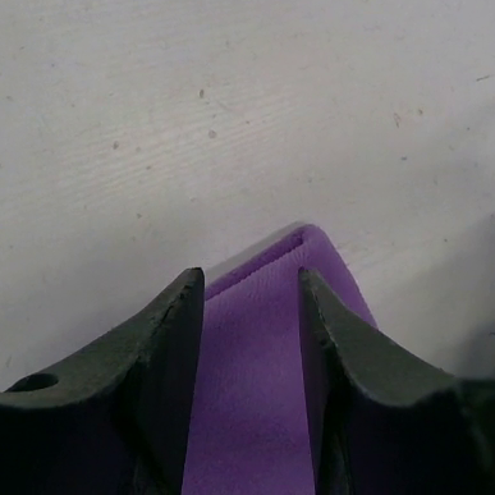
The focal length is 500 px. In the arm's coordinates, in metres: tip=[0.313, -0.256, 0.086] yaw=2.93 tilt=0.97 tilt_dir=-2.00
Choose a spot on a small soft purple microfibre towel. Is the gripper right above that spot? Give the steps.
Small soft purple microfibre towel: at (250, 447)
Spot straight below the gripper: (205, 263)
Offset right in the picture ≈ 0.020 m
Offset up in the picture ≈ -0.079 m
Picture right, in the arm's axes = (cos(yaw), sin(yaw)) = (cos(2.93), sin(2.93)) = (-0.978, 0.210)
Picture up, in the arm's axes = (-sin(yaw), cos(yaw)) = (-0.210, -0.978)
Move = offset right · picture right + offset up · picture up = 0.020 · (-0.978, 0.210) + (-0.079) · (-0.210, -0.978) = (-0.003, 0.081) m
Target = tip + move = (0.313, -0.256) + (-0.003, 0.081) = (0.310, -0.175) m
Length of the move = √((-0.003)² + 0.081²) = 0.081 m
Lined up (within 0.02 m)? 0.081 ≥ 0.02, so no
